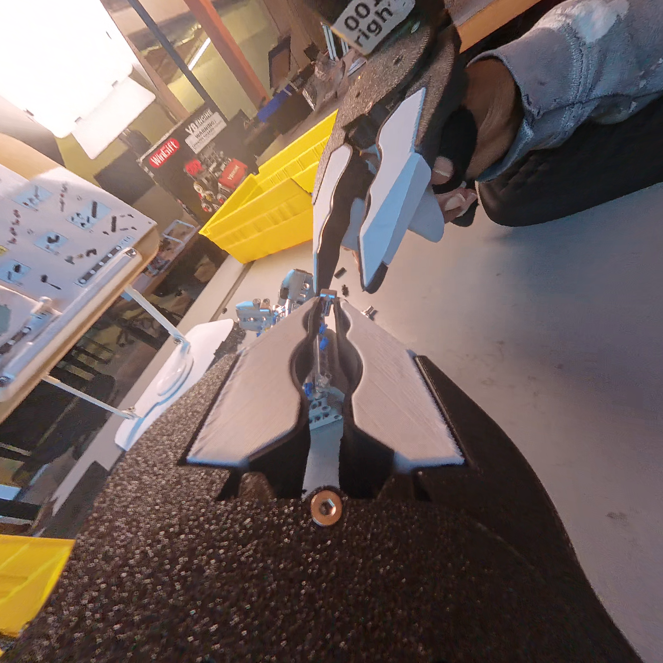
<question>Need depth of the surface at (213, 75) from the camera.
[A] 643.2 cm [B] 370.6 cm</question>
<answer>[B]</answer>
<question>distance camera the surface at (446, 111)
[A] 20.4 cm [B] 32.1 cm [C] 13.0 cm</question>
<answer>[C]</answer>
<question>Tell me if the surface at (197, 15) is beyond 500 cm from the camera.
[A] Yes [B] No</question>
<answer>[B]</answer>
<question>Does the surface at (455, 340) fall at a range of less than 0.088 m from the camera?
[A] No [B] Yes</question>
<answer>[A]</answer>
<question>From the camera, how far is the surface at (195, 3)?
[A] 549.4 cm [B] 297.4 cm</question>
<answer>[B]</answer>
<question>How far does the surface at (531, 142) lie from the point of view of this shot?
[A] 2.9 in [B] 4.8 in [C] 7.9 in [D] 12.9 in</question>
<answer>[C]</answer>
